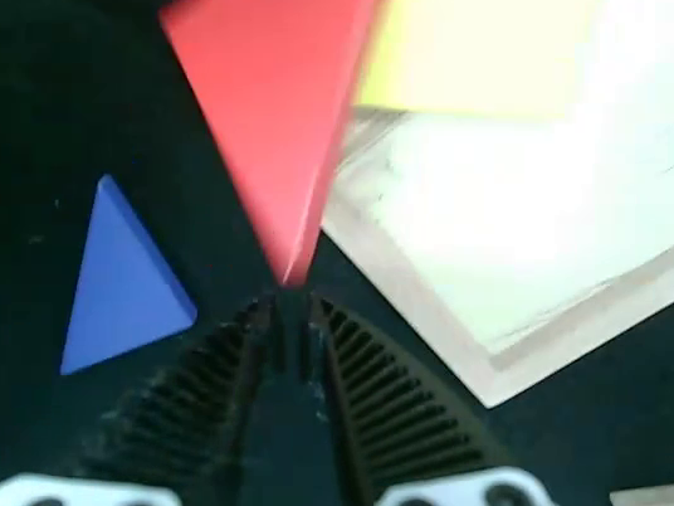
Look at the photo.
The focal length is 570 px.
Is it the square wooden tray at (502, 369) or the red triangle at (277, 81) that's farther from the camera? square wooden tray
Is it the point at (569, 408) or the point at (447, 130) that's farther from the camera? point at (569, 408)
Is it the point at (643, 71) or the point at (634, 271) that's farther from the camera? point at (634, 271)
